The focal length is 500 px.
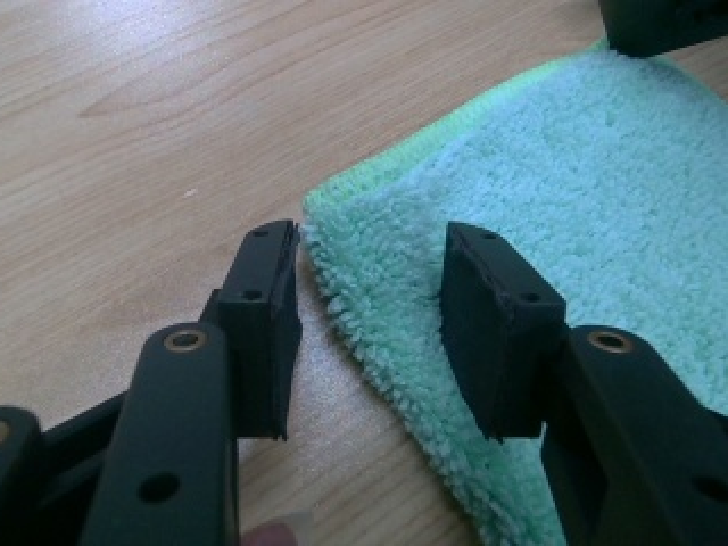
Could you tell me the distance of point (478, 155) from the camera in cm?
11.4

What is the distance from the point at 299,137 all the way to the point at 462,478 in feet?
0.298

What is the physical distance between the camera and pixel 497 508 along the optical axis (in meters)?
0.085

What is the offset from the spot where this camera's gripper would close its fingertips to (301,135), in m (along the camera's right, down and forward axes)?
(-0.016, -0.032, 0.023)

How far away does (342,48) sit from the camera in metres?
0.145

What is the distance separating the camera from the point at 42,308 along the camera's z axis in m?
0.104

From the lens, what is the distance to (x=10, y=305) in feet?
0.340

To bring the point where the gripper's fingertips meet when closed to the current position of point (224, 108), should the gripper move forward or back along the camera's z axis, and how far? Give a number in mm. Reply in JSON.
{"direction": "forward", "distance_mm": 24}

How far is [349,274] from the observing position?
9.9 centimetres

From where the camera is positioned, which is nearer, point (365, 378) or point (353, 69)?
point (365, 378)

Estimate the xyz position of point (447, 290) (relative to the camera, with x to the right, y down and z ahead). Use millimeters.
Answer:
(16, 3, 95)

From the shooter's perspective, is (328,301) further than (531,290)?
Yes

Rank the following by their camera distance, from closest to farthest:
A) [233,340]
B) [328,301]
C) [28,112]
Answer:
[233,340], [328,301], [28,112]

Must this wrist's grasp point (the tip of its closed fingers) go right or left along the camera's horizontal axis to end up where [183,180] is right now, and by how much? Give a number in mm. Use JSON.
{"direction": "left", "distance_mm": 44}

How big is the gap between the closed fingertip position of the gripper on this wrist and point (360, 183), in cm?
1.5

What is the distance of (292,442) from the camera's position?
99mm

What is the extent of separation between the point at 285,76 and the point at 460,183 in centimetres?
6.3

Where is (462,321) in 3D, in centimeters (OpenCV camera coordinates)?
(1.7, 0.9, 8.9)

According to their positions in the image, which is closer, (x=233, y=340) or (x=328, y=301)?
(x=233, y=340)

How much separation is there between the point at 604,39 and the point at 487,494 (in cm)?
12.8

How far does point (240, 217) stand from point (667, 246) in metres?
0.097

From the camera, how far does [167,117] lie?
0.129 metres

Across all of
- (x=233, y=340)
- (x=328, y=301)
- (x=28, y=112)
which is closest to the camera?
(x=233, y=340)

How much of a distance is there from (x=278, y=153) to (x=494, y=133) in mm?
54

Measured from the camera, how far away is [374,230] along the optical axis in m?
0.101

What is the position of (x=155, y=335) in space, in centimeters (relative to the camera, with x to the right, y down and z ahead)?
(-3.0, 0.9, 7.0)
